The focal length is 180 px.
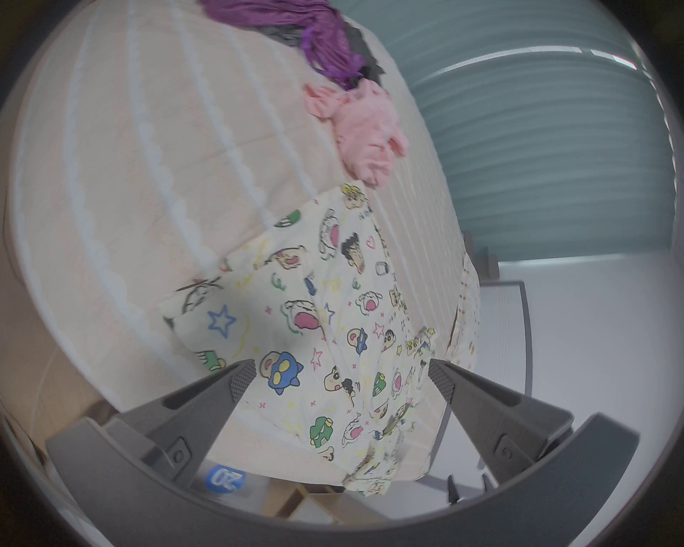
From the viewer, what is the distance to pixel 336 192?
0.261 m

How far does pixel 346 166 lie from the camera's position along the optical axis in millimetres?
285

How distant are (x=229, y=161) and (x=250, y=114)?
0.256ft

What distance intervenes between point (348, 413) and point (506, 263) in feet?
6.228

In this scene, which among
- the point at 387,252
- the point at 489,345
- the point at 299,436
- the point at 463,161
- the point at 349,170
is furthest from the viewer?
the point at 463,161

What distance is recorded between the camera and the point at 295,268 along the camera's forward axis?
0.653 feet

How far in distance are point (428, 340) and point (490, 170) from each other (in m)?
1.395

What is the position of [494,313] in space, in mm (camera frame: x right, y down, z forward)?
(1081, 285, 1051)

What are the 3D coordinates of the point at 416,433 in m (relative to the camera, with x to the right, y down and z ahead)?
(0.258, 0.544, 0.476)

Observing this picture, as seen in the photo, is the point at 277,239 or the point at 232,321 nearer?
the point at 232,321

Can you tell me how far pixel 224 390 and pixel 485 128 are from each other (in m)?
1.653

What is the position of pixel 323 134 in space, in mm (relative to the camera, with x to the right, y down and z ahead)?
(-27, -221, 252)

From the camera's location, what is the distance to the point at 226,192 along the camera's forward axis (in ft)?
0.507

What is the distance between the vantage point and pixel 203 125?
130 mm

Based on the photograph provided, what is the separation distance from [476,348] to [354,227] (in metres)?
0.957

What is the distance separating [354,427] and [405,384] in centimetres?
20.7

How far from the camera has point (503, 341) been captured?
884 millimetres

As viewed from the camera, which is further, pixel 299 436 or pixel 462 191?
pixel 462 191

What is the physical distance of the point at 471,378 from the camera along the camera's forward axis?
60 millimetres

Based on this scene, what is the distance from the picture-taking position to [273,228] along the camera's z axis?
0.612 ft

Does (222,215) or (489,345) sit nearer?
(222,215)

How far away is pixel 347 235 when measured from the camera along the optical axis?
0.273 m

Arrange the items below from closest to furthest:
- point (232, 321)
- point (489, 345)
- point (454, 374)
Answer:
point (454, 374) < point (232, 321) < point (489, 345)
